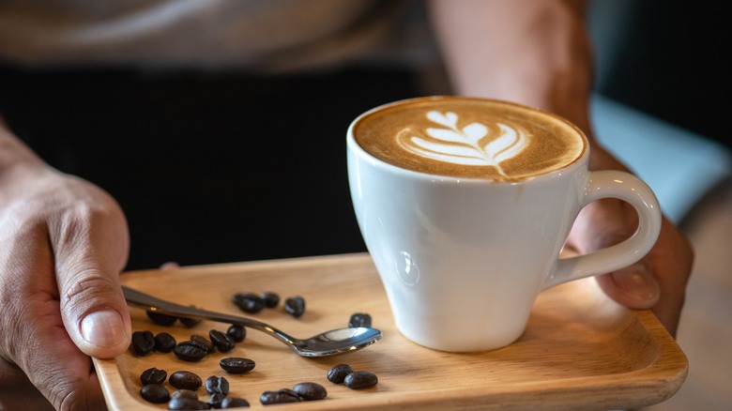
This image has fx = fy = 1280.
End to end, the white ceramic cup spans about 106 mm.
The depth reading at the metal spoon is 481 mm.
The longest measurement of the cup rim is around 88 mm.
